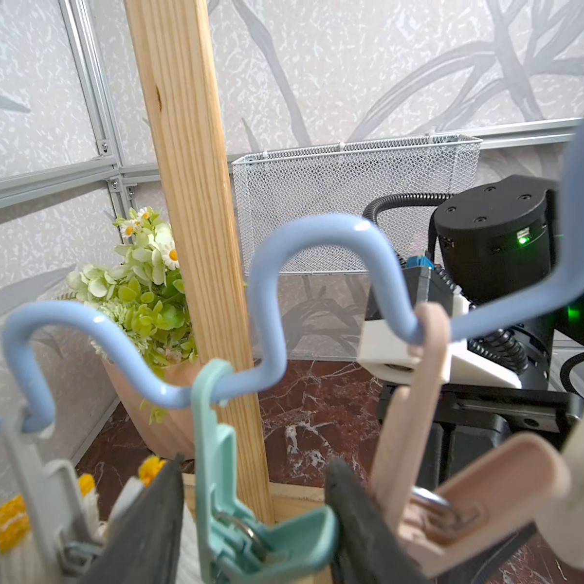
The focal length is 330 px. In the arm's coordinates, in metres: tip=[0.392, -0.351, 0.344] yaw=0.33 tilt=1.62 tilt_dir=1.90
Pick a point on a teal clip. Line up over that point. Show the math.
Teal clip: at (217, 455)
Spot straight below the gripper: (253, 475)
Offset right in the picture ≈ -0.009 m
Offset up in the picture ≈ -0.003 m
Picture right, in the arm's axes = (cos(yaw), sin(yaw)) = (cos(0.33), sin(0.33)) = (0.946, 0.324)
Picture up, in the arm's axes = (-sin(yaw), cos(yaw)) = (-0.324, 0.946)
Move = offset right × picture right + offset up × picture up = -0.009 × (0.946, 0.324) + (-0.003) × (-0.324, 0.946) = (-0.008, -0.006) m
Target = tip + move = (0.392, -0.351) + (-0.008, -0.006) = (0.384, -0.357) m
Length of the move = √((-0.008)² + (-0.006)²) = 0.010 m
Lined up before moving (within 0.02 m)? 0.010 < 0.02, so yes
